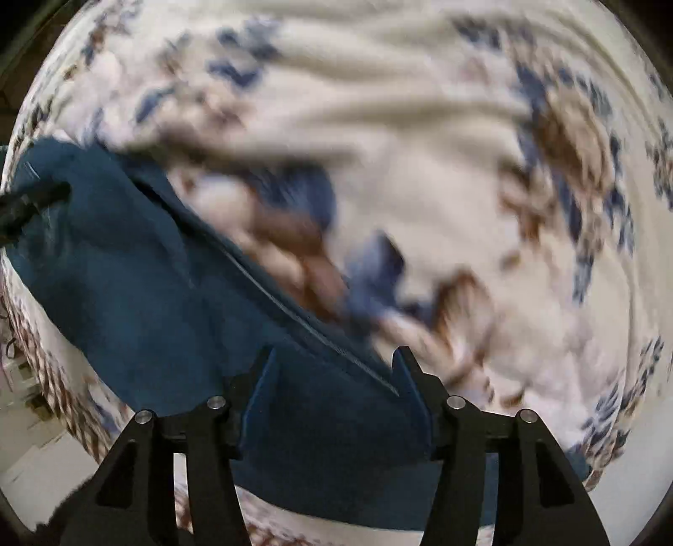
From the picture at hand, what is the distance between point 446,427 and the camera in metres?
0.066

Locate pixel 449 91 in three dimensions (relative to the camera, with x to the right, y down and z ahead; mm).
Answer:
(86, -143, 136)

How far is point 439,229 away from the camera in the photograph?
162 millimetres

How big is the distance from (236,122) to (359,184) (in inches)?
4.30

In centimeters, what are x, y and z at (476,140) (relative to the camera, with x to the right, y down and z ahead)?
(10.3, -10.5, 14.4)

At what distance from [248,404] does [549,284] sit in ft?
0.724

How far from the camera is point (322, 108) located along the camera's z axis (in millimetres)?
154

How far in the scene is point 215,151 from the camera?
16.6 centimetres

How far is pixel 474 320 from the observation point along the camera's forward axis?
170 mm

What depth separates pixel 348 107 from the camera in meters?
0.151

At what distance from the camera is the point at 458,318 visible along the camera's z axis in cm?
17.1

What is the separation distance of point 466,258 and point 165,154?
25.4 cm

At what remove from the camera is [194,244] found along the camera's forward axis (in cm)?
17.8

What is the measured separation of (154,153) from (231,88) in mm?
89
